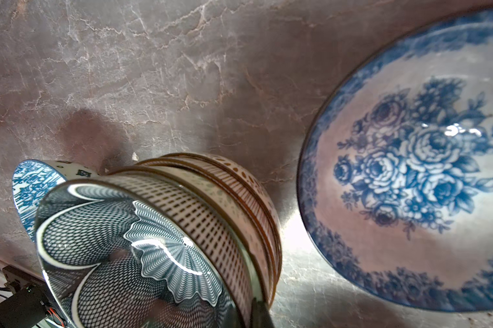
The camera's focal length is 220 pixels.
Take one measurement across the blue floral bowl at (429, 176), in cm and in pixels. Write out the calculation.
Real span ~ 11.7 cm
Opposite edges: (429, 27), (429, 309)
Apparent span = 309 - 27 = 282 px
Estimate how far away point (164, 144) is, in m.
0.20
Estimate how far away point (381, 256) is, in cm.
12.9
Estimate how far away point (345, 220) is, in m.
0.14
